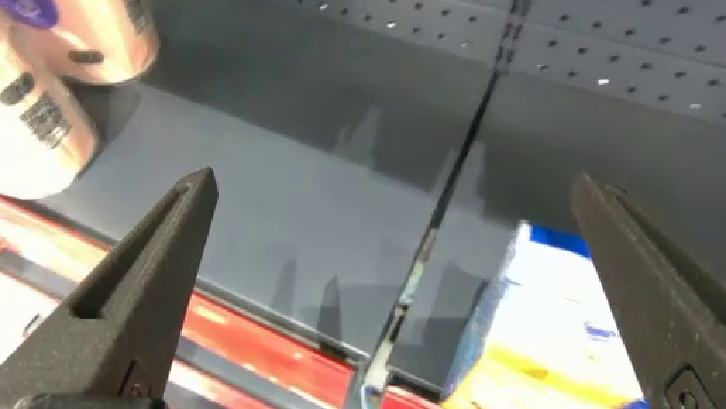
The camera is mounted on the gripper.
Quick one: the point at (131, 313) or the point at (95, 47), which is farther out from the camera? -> point at (95, 47)
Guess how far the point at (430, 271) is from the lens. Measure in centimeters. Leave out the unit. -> 31.8
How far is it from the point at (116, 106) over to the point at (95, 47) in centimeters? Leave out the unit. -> 4.9
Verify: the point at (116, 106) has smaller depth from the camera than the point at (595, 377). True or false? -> False
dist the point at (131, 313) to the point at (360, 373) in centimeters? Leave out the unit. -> 22.4
